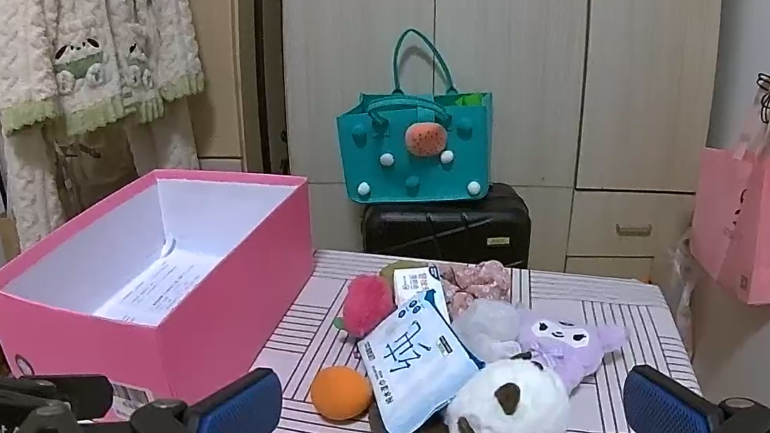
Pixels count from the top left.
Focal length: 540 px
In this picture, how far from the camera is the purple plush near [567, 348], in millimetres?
Its depth is about 405 millimetres.
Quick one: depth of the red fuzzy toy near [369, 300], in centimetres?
It's 43.7 centimetres away.
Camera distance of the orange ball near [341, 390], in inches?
14.1 inches, roughly.
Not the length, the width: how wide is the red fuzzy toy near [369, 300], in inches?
I'd estimate 2.0 inches.
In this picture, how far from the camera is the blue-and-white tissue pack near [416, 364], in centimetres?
Close to 37.2 centimetres.
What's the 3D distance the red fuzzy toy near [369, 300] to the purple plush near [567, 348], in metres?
approx 0.165 metres
